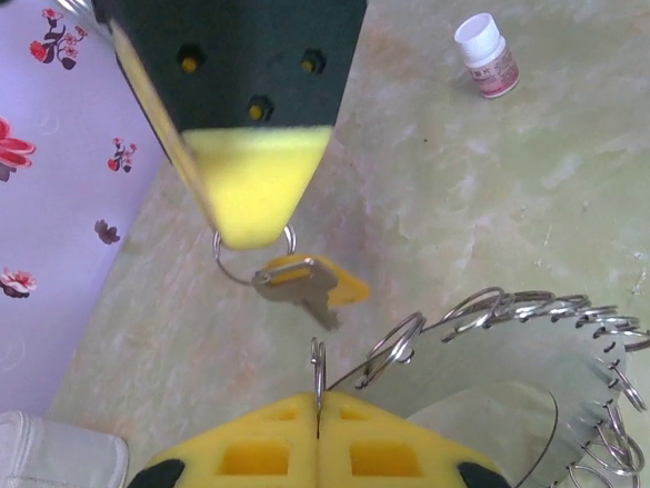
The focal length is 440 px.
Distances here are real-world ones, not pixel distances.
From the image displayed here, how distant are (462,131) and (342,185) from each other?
4.24 inches

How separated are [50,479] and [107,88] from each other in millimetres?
626

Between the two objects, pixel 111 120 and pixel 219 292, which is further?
pixel 111 120

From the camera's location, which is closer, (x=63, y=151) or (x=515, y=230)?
(x=515, y=230)

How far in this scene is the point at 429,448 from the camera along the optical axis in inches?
2.66

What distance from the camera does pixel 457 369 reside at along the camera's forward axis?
0.107m

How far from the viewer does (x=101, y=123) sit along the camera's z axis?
2.308 feet

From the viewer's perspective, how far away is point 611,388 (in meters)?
0.132

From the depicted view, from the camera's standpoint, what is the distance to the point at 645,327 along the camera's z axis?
0.186 m

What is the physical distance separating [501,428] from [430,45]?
0.339 metres

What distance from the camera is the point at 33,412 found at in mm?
533

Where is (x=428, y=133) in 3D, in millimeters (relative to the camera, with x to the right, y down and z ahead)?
(80, -85, 342)

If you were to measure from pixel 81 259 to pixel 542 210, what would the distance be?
613 mm

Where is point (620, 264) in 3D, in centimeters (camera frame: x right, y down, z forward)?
(13.8, 0.9, 20.6)

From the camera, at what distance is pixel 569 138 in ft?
0.851

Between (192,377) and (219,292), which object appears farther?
(219,292)

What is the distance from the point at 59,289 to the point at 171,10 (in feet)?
2.030

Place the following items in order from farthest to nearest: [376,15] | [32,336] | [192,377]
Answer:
[32,336]
[376,15]
[192,377]

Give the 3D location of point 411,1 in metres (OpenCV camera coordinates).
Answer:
(0.093, -0.260, 0.472)

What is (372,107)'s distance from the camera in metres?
0.413

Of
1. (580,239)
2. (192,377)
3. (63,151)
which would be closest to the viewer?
(580,239)

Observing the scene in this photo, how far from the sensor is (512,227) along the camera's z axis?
0.827 feet

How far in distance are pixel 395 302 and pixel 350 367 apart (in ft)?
0.161
